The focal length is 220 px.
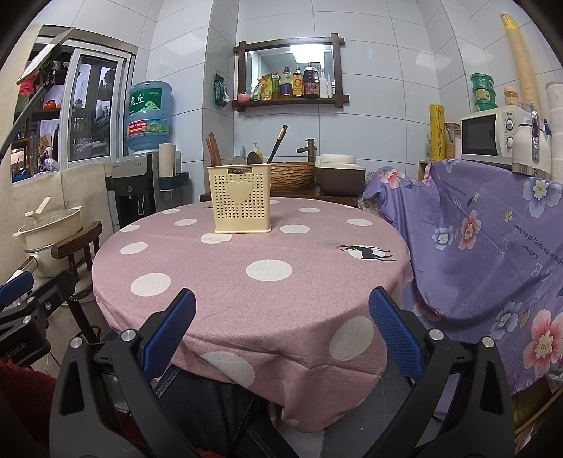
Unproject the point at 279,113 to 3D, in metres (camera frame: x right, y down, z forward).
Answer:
(-0.015, -0.757, 1.293)

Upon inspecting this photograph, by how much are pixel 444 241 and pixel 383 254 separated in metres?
0.684

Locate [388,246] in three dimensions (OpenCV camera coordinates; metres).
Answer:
(0.216, 0.038, 0.400)

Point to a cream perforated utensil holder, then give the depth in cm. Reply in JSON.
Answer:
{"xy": [241, 199], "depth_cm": 46.7}

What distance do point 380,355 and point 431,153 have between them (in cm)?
122.2

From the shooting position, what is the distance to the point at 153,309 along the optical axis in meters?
0.218

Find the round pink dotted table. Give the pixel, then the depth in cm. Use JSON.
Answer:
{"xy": [218, 268], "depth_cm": 33.2}

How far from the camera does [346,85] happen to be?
1.143 metres

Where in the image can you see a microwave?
(493, 132)

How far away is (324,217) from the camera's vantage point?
60.4 centimetres

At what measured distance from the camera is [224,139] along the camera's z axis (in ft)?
4.223

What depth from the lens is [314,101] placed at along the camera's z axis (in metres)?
1.165

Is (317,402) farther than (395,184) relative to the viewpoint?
No

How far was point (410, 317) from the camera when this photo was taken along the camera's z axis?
7.6 centimetres

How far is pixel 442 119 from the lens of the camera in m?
0.879

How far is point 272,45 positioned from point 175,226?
1.382 m

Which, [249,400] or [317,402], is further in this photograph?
[317,402]

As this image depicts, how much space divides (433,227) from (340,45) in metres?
1.291

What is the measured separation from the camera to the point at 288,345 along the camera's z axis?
0.656 ft

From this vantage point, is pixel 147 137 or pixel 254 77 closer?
pixel 147 137
